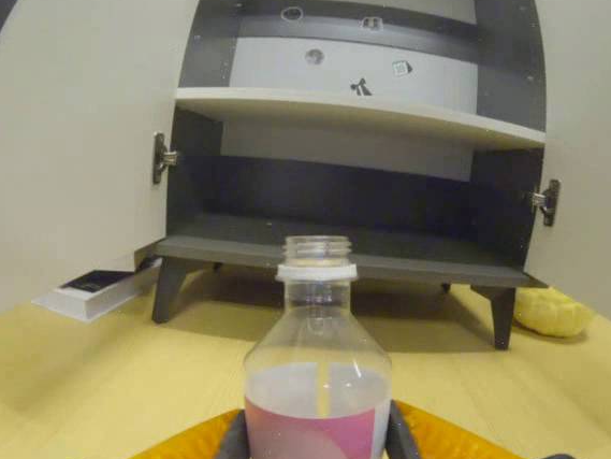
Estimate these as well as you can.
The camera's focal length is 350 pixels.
The distance from the camera to the wooden table at <47, 384> comes out to twenty-six centimetres.
The camera sees the white box at <91, 289> at a depth of forty-three centimetres.
distance from the white box at <91, 289> to the point at <112, 242> is roughly nineteen centimetres
A straight line from the wooden table at <47, 384> to the point at <122, 165> would be twenty-nine centimetres long.
The point at <49, 356> and the point at <191, 197> are thirty-four centimetres apart.
The real-world distance between the point at <300, 155> and the point at <295, 103> is approximately twenty-four centimetres.
The point at <49, 356> sits thirty-one centimetres from the camera.
